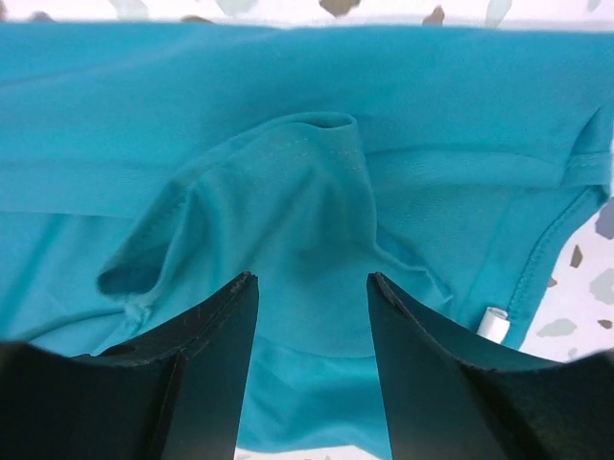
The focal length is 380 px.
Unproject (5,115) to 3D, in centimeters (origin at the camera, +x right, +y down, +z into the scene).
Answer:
(-13.2, -5.2, 16.0)

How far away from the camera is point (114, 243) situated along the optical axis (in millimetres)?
192

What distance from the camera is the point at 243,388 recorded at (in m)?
0.120

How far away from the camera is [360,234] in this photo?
17.9 cm

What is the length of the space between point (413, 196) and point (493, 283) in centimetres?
6.4

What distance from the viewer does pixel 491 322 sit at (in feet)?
0.637

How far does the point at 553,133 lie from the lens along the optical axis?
16.1 centimetres

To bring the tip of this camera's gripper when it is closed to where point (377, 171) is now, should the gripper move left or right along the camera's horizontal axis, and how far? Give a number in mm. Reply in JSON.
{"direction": "right", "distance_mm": 30}

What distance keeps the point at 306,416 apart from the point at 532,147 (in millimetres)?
174

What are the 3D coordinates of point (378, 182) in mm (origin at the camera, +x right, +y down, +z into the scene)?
(29, -24, 171)

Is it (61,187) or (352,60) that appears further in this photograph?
(61,187)

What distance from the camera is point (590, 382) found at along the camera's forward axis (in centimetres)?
3.5

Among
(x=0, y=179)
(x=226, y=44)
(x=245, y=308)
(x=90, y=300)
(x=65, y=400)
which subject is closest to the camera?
(x=65, y=400)

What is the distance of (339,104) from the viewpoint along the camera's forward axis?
16.2 cm

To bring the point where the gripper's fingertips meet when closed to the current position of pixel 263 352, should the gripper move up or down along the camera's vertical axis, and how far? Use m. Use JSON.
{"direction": "down", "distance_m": 0.044}

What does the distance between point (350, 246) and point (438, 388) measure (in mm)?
119

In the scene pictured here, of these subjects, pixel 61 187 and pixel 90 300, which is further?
pixel 90 300

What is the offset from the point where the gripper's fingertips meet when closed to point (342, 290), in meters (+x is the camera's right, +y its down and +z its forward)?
(0.015, 0.010, 0.041)

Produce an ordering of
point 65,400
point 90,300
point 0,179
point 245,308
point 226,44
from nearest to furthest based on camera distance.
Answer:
1. point 65,400
2. point 245,308
3. point 226,44
4. point 0,179
5. point 90,300

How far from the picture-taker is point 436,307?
0.619 ft

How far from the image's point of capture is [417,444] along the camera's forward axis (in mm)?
80

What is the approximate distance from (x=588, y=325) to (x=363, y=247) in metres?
0.137

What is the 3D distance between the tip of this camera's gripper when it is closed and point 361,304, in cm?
5.2

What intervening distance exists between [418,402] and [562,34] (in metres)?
0.158

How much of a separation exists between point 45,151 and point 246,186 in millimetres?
91

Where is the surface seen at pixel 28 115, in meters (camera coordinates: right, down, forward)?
(-0.123, -0.052, 0.160)

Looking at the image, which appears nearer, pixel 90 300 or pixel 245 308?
pixel 245 308
